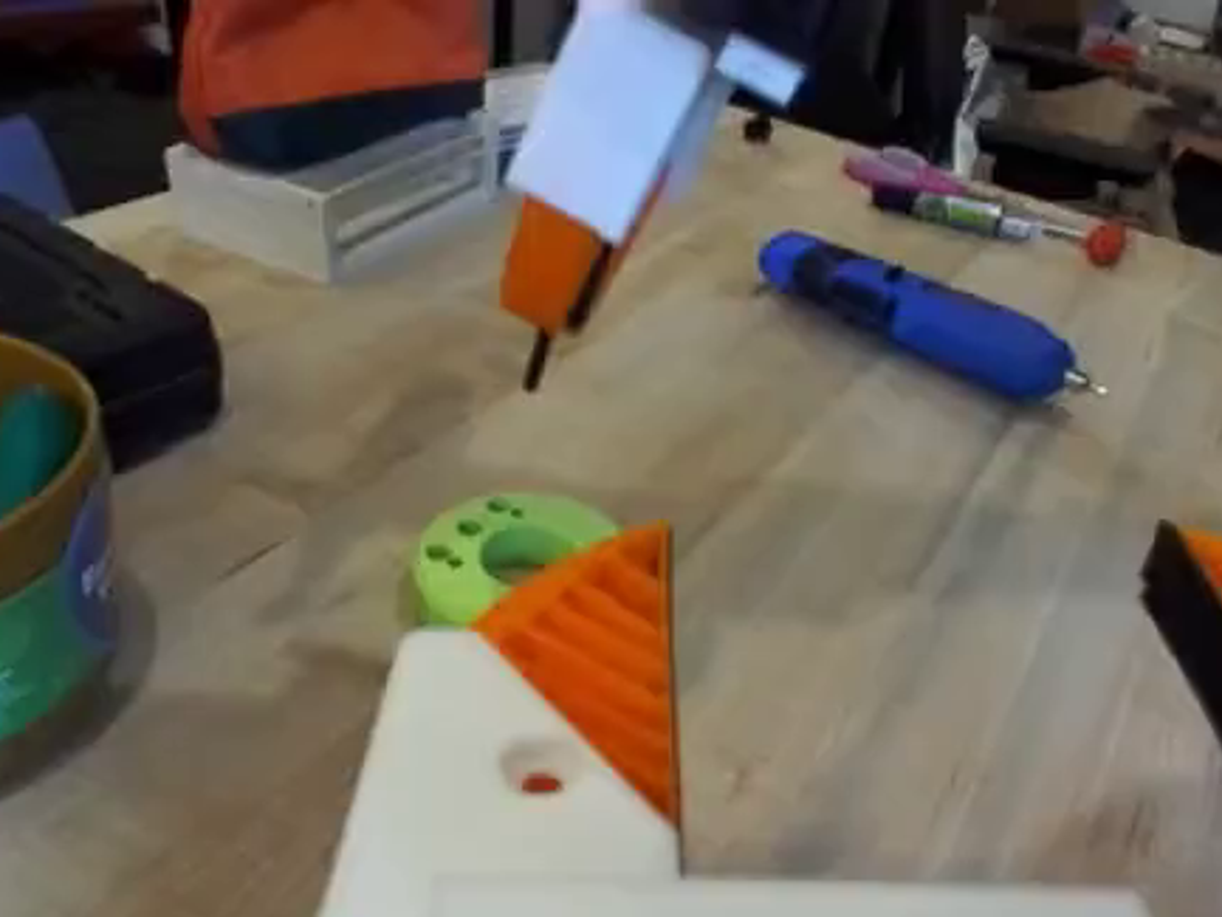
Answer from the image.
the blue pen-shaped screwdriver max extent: 22 cm
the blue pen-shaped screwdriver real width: 4 cm
